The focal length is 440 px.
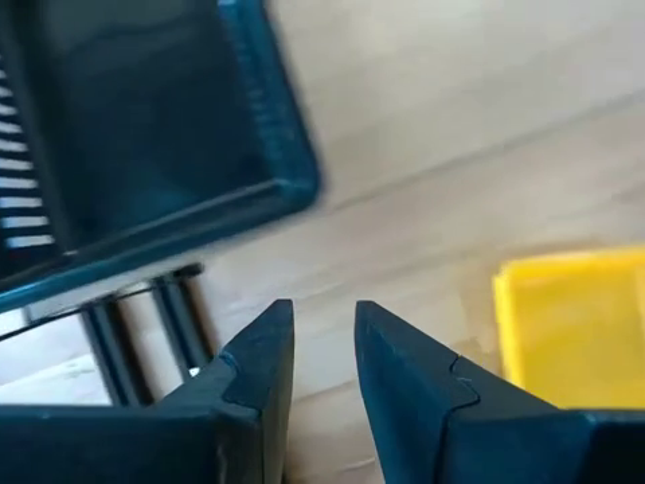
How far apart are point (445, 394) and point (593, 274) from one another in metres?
0.272

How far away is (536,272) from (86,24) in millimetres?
351

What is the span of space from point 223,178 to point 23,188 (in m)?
0.133

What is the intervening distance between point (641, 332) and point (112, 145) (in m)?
0.372

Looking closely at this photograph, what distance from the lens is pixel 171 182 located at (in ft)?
0.970

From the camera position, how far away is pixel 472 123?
0.957 ft

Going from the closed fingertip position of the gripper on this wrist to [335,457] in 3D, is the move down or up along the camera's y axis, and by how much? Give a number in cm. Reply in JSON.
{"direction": "down", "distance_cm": 12.8}

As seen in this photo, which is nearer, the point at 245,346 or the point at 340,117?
the point at 245,346

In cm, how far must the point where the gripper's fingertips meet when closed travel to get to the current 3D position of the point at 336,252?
18.7

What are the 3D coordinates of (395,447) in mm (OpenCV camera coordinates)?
(13, 38, 81)

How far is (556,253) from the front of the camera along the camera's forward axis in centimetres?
29.0

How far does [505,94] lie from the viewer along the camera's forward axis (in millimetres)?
290

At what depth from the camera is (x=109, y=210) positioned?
0.973 feet

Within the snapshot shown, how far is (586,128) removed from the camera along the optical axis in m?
0.289

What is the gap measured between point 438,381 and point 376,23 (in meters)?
0.280

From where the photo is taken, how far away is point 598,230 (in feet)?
0.950

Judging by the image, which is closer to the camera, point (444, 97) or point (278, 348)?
point (278, 348)

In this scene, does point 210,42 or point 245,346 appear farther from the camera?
point 210,42

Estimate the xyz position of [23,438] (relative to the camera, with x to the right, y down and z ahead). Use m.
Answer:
(-0.023, 0.015, 0.032)

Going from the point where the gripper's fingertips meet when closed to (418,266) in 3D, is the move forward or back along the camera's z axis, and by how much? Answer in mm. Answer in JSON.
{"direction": "forward", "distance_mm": 185}

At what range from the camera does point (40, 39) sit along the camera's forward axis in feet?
0.967

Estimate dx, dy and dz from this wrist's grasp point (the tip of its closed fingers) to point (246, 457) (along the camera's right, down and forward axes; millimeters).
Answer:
(-11, 4, -63)

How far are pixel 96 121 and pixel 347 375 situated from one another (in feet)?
0.820

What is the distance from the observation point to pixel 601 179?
11.37 inches

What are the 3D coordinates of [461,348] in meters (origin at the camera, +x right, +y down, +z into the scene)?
(0.091, 0.071, 0.294)
